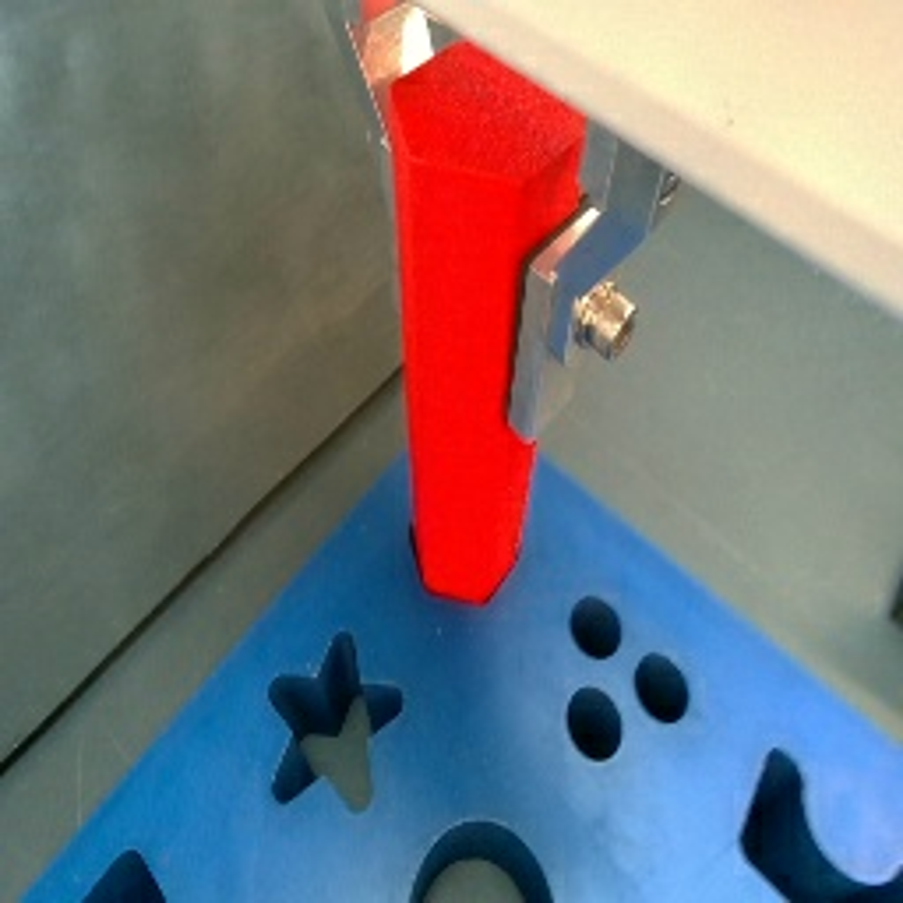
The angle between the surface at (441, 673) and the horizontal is 0°.
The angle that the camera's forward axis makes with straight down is 39°.
